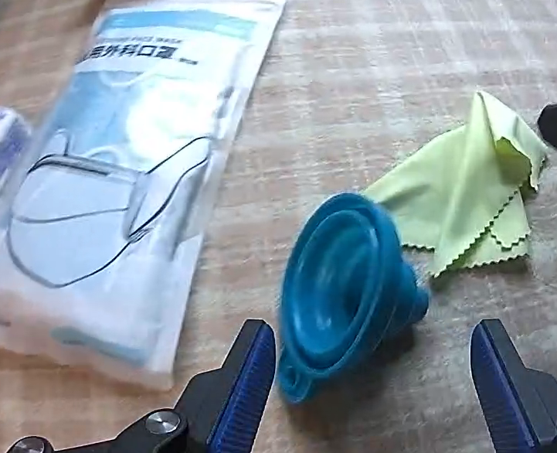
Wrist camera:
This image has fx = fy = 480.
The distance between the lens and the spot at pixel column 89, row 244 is 0.19m.
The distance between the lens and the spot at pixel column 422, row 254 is 0.20m.
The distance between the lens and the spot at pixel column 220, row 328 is 0.19m.
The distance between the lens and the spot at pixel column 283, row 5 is 0.26m.
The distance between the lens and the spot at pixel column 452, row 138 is 0.22m.
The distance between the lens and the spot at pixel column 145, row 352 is 0.17m.
